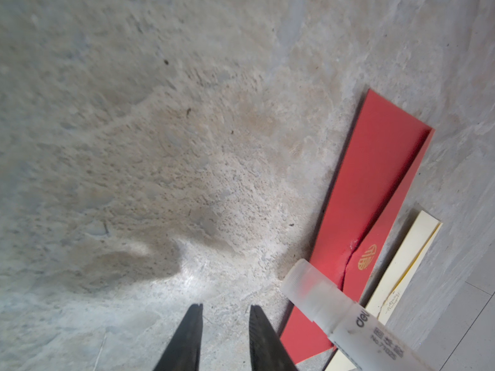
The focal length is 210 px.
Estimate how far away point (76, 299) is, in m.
0.09
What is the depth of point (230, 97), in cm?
8.7
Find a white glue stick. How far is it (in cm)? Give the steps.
Location: (354, 330)
Edges: (337, 347), (368, 312)
Apparent size = sqrt((368 - 337)^2 + (347 - 312)^2) = 47 px
Actual size ≈ 2.4 cm
Distance from the camera = focal length * actual size / apparent size = 210 * 2.4 / 47 = 10.7 cm
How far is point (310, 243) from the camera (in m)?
0.15
